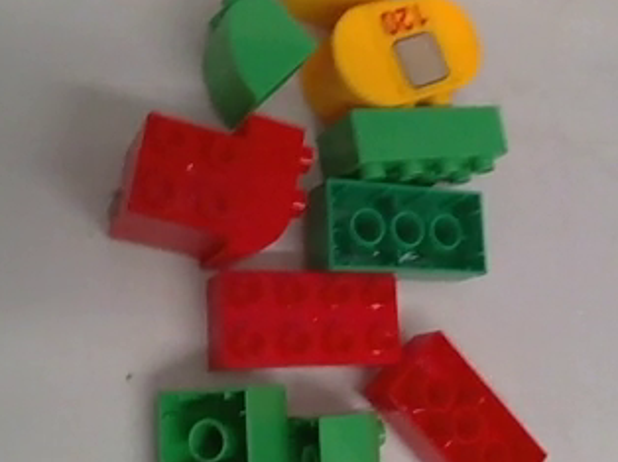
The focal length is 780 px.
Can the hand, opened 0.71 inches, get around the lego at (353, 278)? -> no
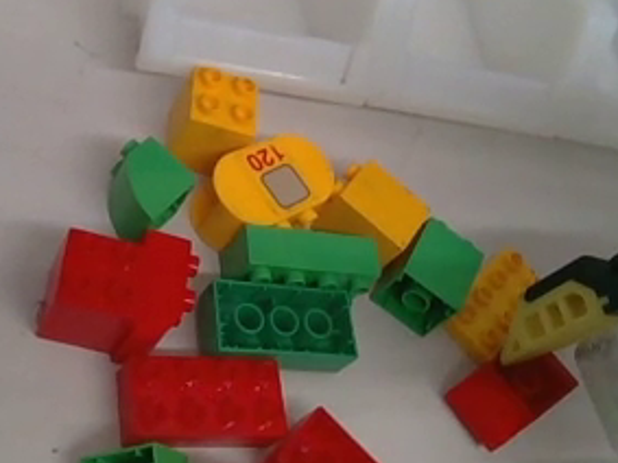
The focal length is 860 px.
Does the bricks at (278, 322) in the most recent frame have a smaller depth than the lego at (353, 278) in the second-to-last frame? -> no
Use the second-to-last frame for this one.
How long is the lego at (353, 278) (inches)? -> 2.6 inches
